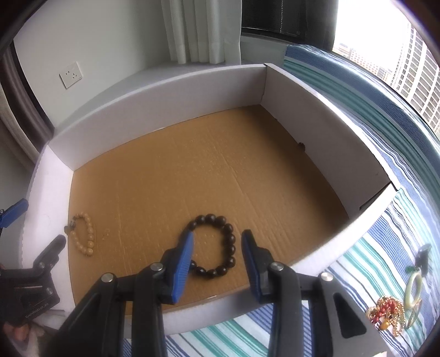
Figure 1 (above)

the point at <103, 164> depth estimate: 0.254 m.
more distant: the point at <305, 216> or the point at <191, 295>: The point at <305, 216>.
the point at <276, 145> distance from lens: 0.251 m.
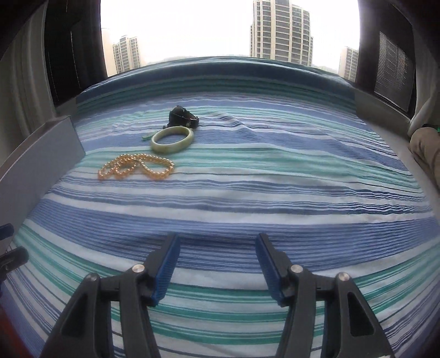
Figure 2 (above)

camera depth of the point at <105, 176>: 0.221 m.
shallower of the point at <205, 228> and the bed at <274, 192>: The point at <205, 228>.
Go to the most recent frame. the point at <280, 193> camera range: 0.186 m.
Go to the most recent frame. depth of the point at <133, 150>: 0.269 m.
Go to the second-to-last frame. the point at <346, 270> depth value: 0.151 m.
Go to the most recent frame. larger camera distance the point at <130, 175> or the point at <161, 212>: The point at <130, 175>.
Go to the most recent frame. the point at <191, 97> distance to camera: 0.473 m.
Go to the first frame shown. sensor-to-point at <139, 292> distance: 0.058 m.
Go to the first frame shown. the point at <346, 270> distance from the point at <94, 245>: 0.344 m.
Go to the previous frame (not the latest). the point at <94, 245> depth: 0.183 m.
